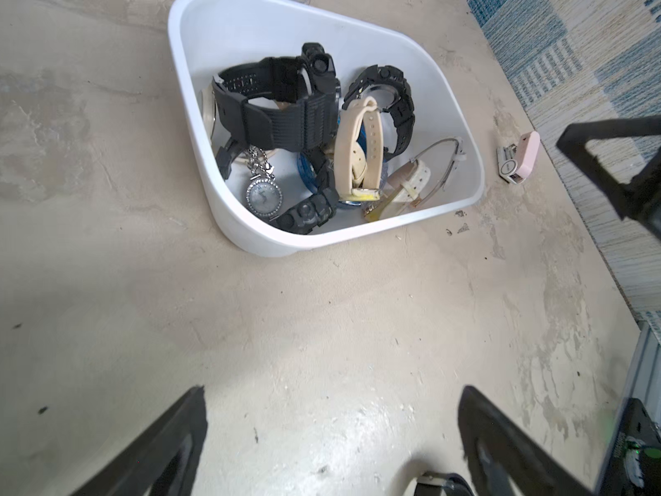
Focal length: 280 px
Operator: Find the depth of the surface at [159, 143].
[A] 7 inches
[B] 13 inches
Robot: A
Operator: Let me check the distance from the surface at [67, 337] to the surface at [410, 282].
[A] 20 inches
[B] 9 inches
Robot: B
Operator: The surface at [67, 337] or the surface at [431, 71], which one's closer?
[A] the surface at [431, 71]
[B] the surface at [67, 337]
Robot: B
